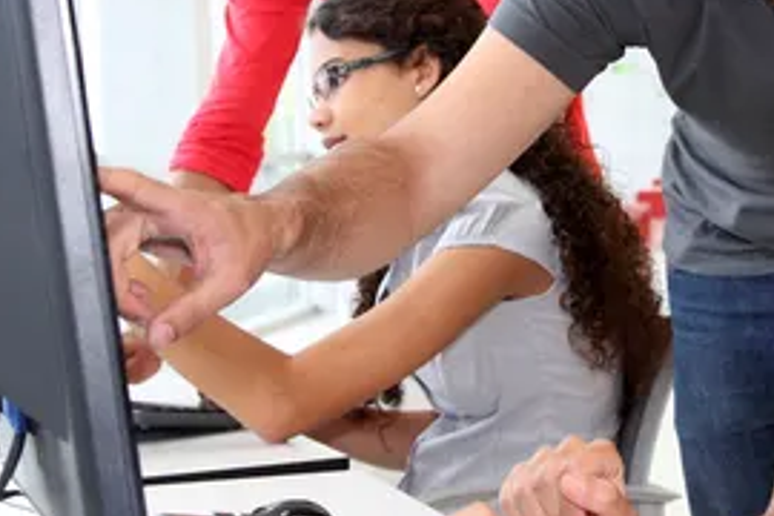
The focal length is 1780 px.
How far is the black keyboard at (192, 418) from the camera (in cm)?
160.1
